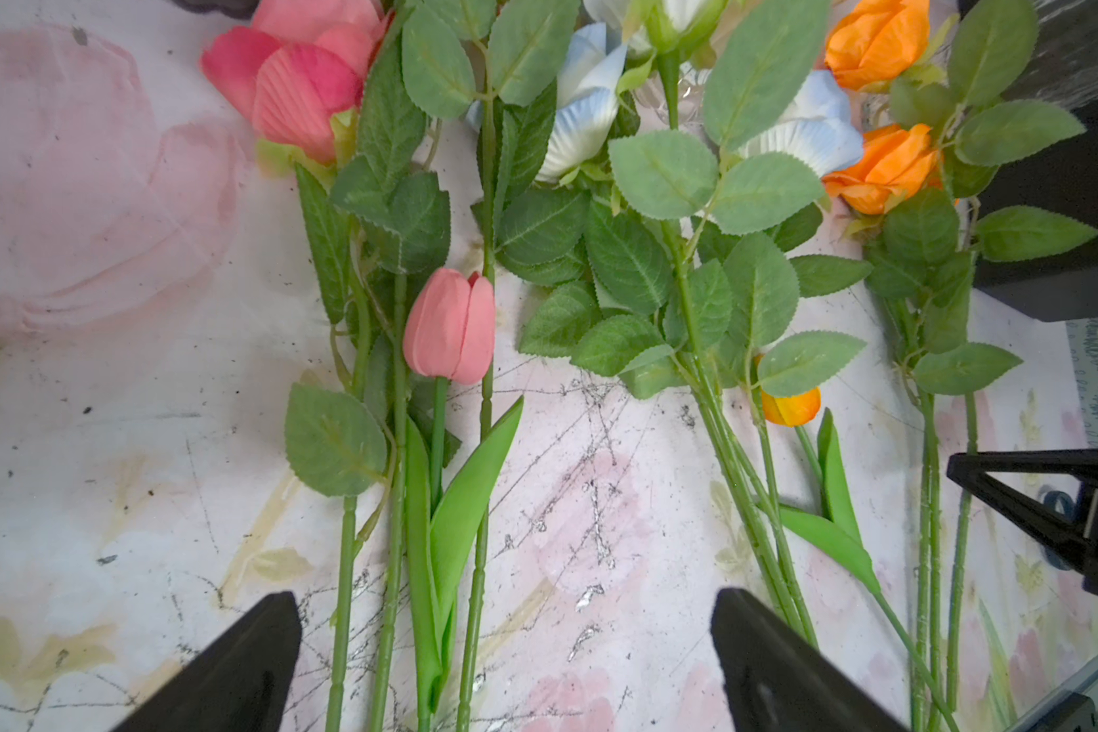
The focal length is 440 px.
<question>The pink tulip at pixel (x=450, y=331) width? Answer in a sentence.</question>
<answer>A grasp on the pink tulip at pixel (x=450, y=331) requires a jaw opening of about 35 mm.</answer>
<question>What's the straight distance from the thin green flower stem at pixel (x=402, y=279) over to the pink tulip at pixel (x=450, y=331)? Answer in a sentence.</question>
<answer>The straight-line distance between the thin green flower stem at pixel (x=402, y=279) and the pink tulip at pixel (x=450, y=331) is 35 mm.</answer>
